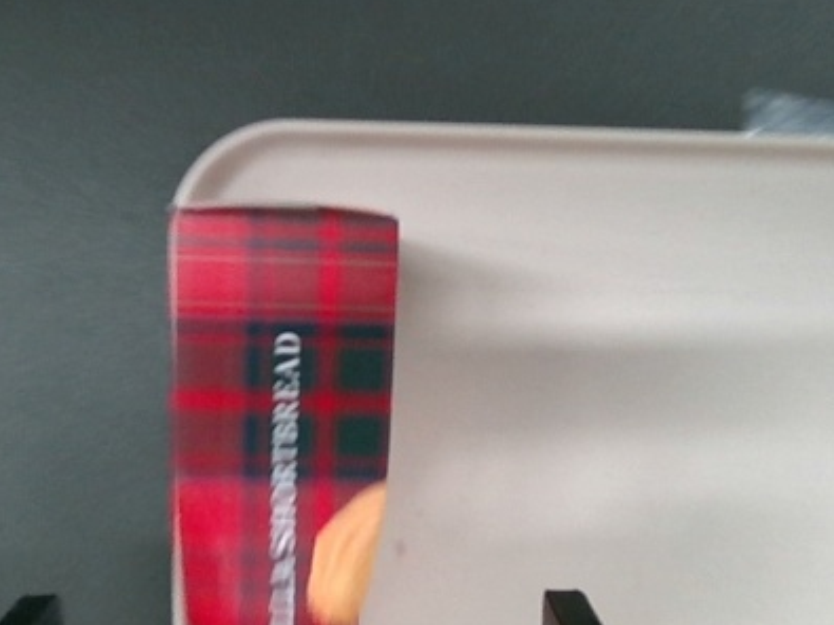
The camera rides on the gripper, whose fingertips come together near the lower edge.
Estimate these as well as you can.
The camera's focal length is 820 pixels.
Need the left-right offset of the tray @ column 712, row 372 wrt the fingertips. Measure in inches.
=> right 5.0 in
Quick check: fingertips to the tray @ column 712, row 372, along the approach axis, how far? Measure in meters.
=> around 0.102 m
